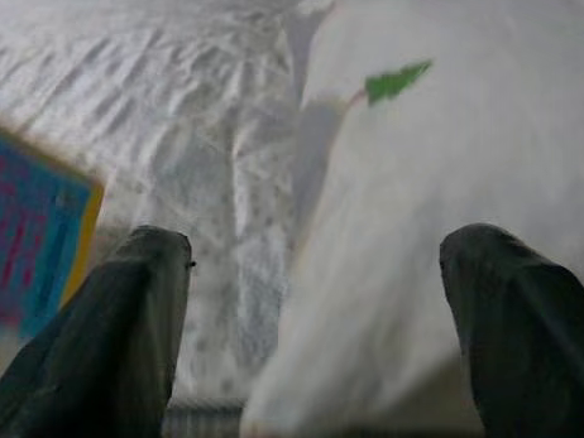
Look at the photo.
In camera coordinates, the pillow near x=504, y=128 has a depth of 253 millimeters.
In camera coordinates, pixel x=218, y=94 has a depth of 618 millimeters.
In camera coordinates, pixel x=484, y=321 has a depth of 86 millimeters.
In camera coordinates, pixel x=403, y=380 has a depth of 227 millimeters.
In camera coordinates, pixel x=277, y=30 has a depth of 804 millimeters.
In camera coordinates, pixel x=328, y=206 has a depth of 271 millimeters.
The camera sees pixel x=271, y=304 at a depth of 348 millimeters.
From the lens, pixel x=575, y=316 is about 68 millimeters away.
